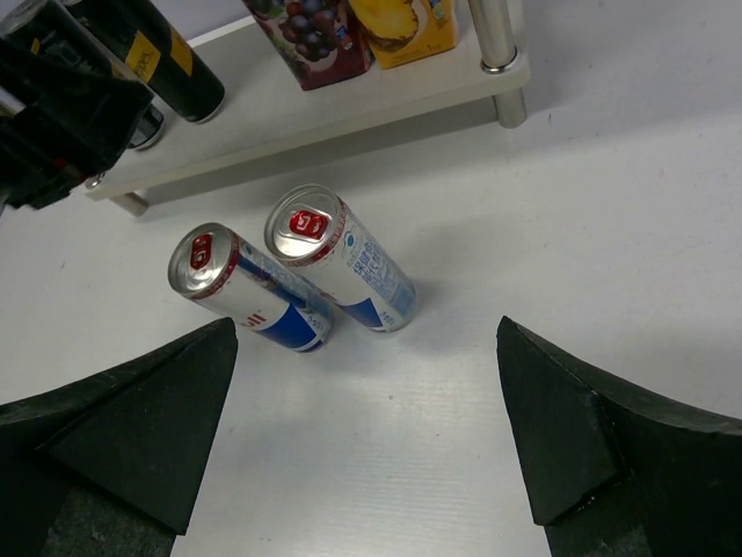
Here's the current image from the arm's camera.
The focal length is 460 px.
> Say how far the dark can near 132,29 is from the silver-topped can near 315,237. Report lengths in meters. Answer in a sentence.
The distance of the dark can near 132,29 from the silver-topped can near 315,237 is about 0.285 m.
